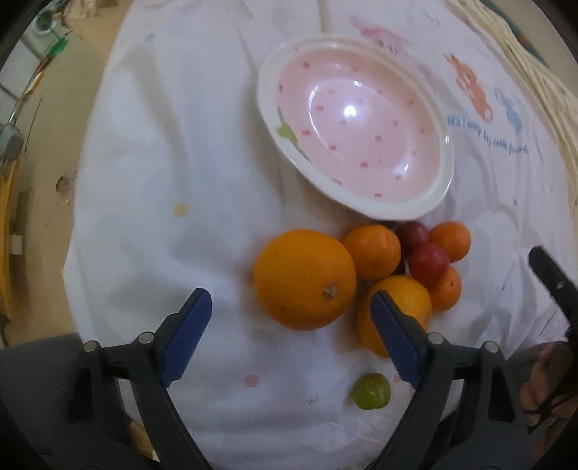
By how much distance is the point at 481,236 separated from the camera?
185 millimetres

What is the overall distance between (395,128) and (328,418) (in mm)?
273

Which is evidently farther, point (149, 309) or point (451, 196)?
point (451, 196)

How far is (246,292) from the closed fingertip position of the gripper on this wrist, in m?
0.031

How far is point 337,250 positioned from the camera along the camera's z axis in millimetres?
123

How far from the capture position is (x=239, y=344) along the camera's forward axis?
0.130 meters

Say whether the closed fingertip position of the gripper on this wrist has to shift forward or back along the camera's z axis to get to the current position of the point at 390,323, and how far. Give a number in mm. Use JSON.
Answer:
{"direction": "back", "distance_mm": 50}

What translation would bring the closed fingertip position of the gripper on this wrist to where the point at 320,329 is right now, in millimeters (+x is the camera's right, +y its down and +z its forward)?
(22, 35, 17)

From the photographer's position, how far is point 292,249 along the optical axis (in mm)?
120

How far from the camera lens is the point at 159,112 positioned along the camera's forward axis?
0.126 meters

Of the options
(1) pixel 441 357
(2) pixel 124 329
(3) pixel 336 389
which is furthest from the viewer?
(3) pixel 336 389

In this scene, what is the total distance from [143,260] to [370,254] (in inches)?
5.79

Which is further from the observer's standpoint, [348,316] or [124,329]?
[348,316]

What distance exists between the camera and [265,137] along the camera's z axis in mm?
154

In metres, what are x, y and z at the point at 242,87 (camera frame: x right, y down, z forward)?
(-0.039, -0.119, 0.153)

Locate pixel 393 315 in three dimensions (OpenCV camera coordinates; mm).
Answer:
(43, 35, 81)

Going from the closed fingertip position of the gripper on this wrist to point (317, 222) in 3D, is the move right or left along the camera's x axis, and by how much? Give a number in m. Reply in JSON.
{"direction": "right", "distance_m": 0.020}

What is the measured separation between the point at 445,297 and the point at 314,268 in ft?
0.412

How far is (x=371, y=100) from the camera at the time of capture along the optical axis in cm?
18.9

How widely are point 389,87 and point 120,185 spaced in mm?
271

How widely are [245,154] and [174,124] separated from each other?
57mm

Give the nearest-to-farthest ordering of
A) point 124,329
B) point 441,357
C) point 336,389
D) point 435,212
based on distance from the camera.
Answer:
point 441,357
point 124,329
point 336,389
point 435,212

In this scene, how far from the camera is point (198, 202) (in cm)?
13.3

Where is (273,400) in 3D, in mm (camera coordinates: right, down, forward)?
(-12, 119, 125)

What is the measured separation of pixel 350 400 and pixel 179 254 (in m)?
0.169

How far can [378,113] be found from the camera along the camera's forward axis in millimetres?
189
